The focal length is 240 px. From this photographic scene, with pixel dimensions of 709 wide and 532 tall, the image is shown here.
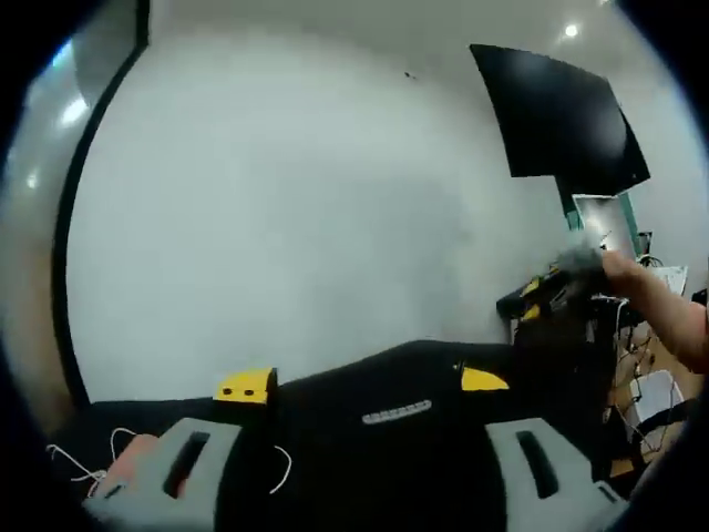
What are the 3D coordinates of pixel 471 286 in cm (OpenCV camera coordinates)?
(57.4, 10.1, 109.9)

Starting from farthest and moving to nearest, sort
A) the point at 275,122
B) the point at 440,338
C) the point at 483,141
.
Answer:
the point at 483,141 → the point at 440,338 → the point at 275,122

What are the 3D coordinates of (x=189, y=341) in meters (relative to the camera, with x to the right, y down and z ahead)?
(-0.461, 0.205, 0.492)

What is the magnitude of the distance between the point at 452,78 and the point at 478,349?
2329 mm

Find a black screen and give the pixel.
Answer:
(559, 110)

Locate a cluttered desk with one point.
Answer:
[648,382]

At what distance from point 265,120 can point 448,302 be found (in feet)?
3.50

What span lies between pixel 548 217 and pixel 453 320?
5.991 feet

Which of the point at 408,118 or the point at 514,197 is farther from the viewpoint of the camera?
the point at 514,197

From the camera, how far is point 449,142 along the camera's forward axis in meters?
1.23

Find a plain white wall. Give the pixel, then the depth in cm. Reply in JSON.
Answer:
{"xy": [311, 212], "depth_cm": 73.9}

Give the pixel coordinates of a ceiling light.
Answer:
(571, 31)

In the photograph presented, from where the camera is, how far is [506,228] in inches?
55.48

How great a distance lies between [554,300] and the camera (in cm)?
28.9

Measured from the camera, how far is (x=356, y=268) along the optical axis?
2.591ft

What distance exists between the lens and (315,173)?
2.504 feet

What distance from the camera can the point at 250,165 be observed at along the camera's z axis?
2.135 ft

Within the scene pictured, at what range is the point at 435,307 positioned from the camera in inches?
37.53

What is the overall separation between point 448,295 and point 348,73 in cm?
124.7

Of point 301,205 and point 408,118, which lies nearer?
point 301,205

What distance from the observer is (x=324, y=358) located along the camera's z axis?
2.251ft
